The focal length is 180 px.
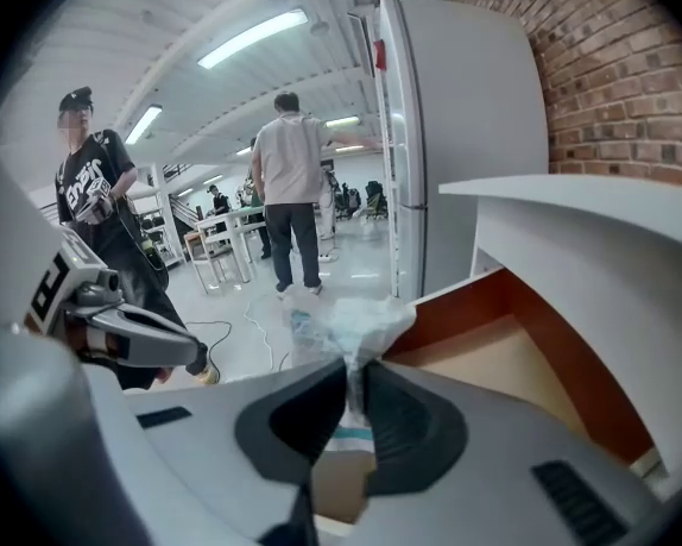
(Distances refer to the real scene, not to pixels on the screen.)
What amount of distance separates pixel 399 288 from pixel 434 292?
18.14 inches

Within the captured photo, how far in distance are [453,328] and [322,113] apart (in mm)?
4997

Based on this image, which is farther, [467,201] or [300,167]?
[300,167]

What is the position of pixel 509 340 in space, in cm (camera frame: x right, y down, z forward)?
(25.8, 10.7, 19.9)

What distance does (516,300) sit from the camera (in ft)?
0.662

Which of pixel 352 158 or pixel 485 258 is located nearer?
pixel 485 258

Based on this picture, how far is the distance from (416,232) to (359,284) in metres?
1.026

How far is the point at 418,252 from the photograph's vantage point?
22.56 inches

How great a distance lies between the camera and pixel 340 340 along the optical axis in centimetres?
10.0

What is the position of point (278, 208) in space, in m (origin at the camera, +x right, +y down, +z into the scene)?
(-0.471, -0.475, 1.283)

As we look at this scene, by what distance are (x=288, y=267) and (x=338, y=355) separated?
1.481 m

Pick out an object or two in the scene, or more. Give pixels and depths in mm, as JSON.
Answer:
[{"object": "standing person", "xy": [288, 181], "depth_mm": 1218}]

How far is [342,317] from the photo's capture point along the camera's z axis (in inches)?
4.18

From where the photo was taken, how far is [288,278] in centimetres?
153.3

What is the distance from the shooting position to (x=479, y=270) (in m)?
0.232

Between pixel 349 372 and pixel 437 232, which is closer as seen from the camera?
pixel 349 372

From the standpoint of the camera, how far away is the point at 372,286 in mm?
1484

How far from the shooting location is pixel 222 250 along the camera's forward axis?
177.1 cm
